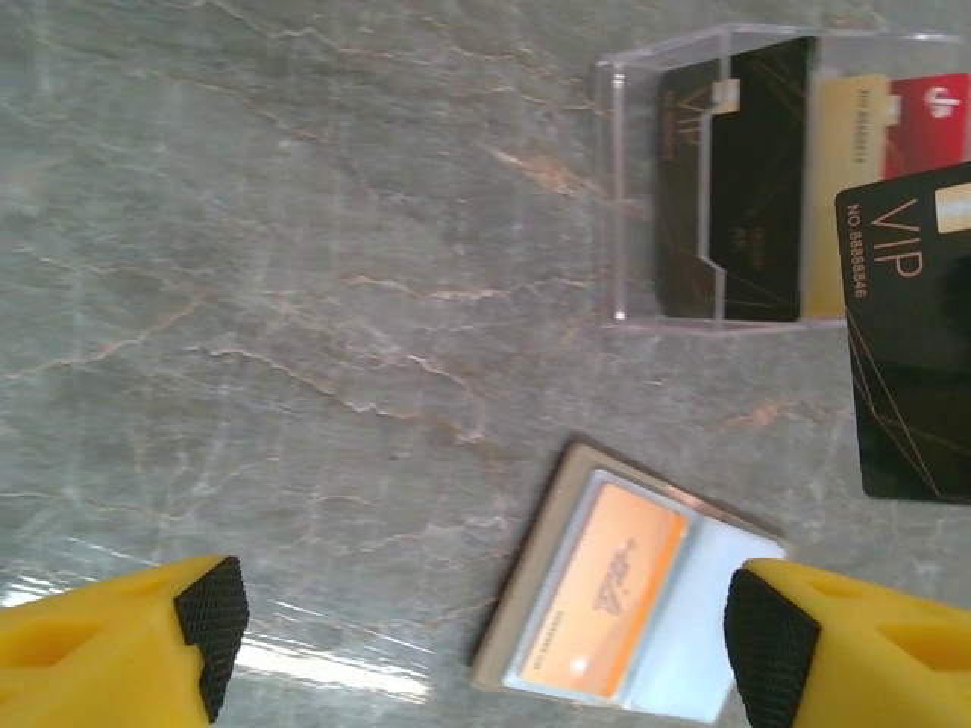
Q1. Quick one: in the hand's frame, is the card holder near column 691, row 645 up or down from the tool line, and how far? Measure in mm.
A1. 169 mm down

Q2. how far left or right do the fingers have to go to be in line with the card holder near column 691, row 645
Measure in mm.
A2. 97 mm right

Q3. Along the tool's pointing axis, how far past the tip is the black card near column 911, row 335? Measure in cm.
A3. ~7.3 cm

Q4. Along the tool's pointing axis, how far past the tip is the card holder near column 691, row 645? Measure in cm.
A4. ~12.7 cm

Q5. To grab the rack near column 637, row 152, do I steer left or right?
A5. right

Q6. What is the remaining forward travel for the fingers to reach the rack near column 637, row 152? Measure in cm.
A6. ~18.2 cm

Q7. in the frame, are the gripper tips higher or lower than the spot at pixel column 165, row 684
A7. higher

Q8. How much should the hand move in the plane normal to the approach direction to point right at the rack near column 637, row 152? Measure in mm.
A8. 60 mm right, 45 mm up

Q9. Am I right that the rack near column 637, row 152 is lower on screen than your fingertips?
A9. no

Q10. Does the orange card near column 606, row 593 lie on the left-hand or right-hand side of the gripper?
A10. right

